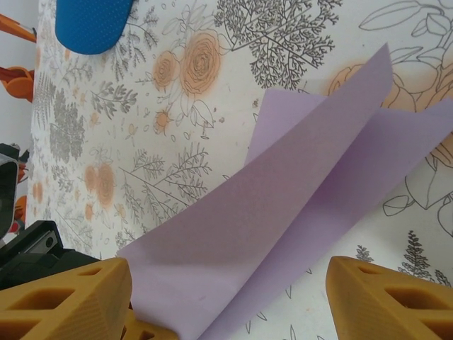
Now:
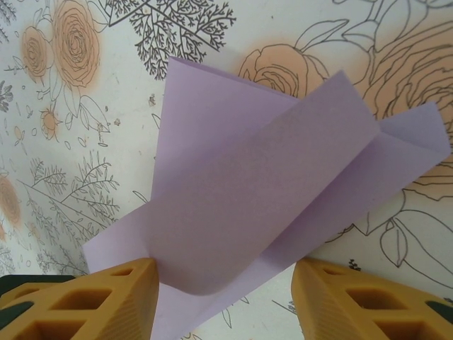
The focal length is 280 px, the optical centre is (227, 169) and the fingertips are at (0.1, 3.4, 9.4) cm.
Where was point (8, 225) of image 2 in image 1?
[97, 206]
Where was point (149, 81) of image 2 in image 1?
[256, 89]
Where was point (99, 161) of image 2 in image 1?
[198, 151]
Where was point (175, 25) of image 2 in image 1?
[286, 50]
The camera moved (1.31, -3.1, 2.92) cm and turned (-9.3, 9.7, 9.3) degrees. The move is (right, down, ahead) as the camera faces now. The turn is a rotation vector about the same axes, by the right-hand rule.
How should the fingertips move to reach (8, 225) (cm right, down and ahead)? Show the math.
Match in image 1: (97, 206)
Lens distortion: small
Corrected for the turn = (97, 206) rotated by (9.3, -9.7, -9.3) degrees = (41, 188)
Parallax in y = 188 - 225 = -37 px
Pixels from centre = 188 - 169 = 19 px
Depth = (focal length × move down - pixels from centre × move ahead) / parallax = (280 × (-3.1) - 19 × 2.92) / (-37) = (-868 - 55.48) / (-37) = -923.48 / (-37) = 25.0 cm
Right of the camera ≈ -19.8 cm
Down from the camera ≈ 5.1 cm
Offset = (right, down, depth) - fingertips = (-19.8, 5.1, 25.0) - (0.1, 3.4, 9.4) = (-19.9, 1.7, 15.6) cm
Between the fingers? no
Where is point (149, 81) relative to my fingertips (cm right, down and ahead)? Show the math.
Match in image 1: (256, 89)
Lens distortion: small
Corrected for the turn = (256, 89) rotated by (9.3, -9.7, -9.3) degrees = (191, 37)
Parallax in y = 37 - 81 = -44 px
Pixels from centre = 37 - 169 = -132 px
Depth = (focal length × move down - pixels from centre × move ahead) / parallax = (280 × (-3.1) - (-132) × 2.92) / (-44) = (-868 - (-385.44)) / (-44) = -482.56 / (-44) = 11.0 cm
Right of the camera = (x - centre x) × depth / focal length = (149 - 227) × 11.0 / 280 = -3.1 cm
Down from the camera = (y - centre y) × depth / focal length = (81 - 169) × 11.0 / 280 = -3.5 cm
Offset = (right, down, depth) - fingertips = (-3.1, -3.5, 11.0) - (0.1, 3.4, 9.4) = (-3.2, -6.9, 1.6) cm
Between the fingers? no
